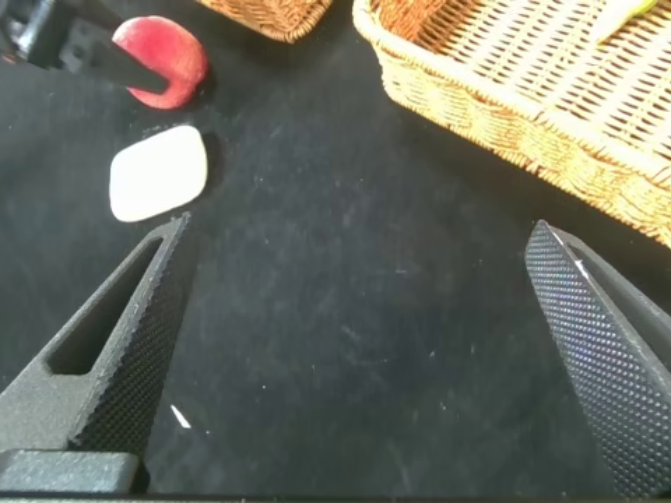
Is the soap located at (158, 173) more distant from the camera than 55 cm? Answer: no
I need to know: is point (255, 481) over 12 cm from the camera? Answer: yes
Tell me how far into the scene point (663, 185) sits, measured from the camera. Give it in centimeters. Just the number. Answer: 18.5
